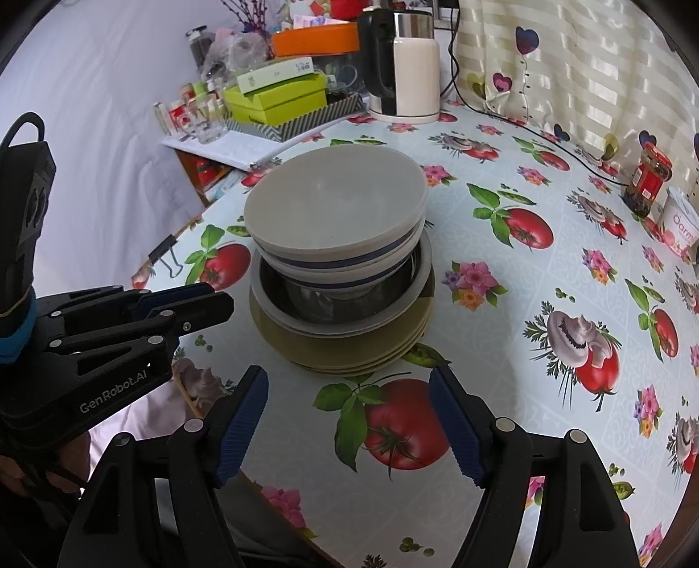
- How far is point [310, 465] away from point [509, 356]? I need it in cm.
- Around 17.5 centimeters, point to point.
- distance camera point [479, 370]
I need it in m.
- Depth: 0.188 meters.
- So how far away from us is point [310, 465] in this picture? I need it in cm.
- Roughly 16.2 centimeters from the viewpoint.
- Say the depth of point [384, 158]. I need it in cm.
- Looks like 17.0 centimeters.
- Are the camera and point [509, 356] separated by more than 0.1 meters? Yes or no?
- Yes.
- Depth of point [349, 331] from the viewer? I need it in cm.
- It's about 15.5 centimeters away.
